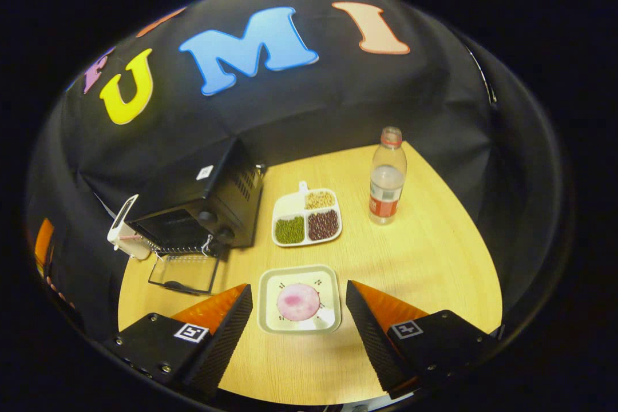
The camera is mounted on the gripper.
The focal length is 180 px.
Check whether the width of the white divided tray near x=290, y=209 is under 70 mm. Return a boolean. False
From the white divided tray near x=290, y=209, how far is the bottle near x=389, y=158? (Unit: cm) Just about 26.9 cm.
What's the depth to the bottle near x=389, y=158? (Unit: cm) Estimated at 23.7 cm.
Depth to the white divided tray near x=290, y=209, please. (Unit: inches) Estimated at 17.4 in.
